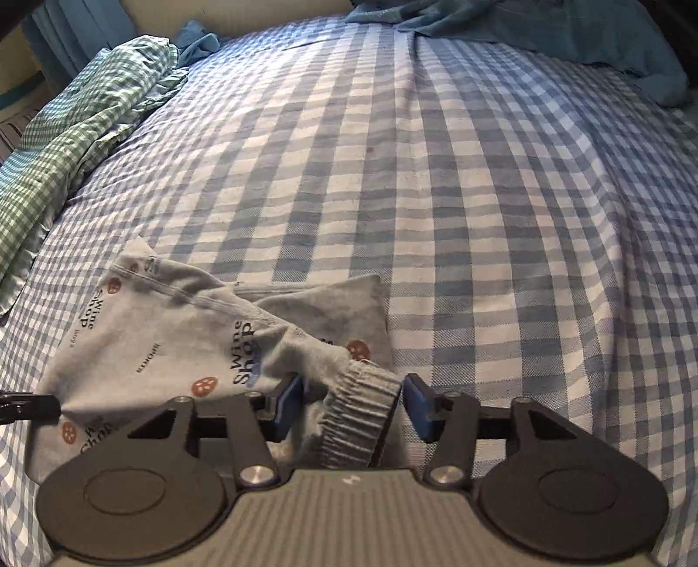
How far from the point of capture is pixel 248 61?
22.90 inches

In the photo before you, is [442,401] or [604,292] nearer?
[442,401]

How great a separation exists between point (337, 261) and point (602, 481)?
0.226 metres

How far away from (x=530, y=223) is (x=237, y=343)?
0.243m

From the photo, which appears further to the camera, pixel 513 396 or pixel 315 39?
pixel 315 39

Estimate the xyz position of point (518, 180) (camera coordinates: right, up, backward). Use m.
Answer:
(0.158, 0.118, -0.265)

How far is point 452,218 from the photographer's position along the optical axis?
10.04 inches

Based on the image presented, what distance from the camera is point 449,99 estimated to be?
0.353 meters

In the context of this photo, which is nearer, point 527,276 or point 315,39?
point 527,276

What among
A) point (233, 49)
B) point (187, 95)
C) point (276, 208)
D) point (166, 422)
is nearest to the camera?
point (166, 422)

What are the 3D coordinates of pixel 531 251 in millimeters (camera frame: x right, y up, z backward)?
(141, 41, -227)

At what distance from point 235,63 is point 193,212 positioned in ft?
1.912

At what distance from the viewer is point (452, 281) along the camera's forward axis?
0.226 m

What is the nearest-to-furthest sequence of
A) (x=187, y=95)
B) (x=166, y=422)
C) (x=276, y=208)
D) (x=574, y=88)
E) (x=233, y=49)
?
(x=166, y=422)
(x=276, y=208)
(x=574, y=88)
(x=187, y=95)
(x=233, y=49)

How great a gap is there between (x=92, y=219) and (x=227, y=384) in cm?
44.5

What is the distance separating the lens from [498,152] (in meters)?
0.287

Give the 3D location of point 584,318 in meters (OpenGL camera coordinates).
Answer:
(0.167, -0.011, -0.190)

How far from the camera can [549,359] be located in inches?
7.25

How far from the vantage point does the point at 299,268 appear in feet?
0.825

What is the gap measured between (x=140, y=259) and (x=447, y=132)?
32.9cm

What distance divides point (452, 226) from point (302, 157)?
0.181 meters

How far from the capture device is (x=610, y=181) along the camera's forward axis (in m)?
0.225

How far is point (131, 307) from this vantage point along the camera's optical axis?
198 millimetres
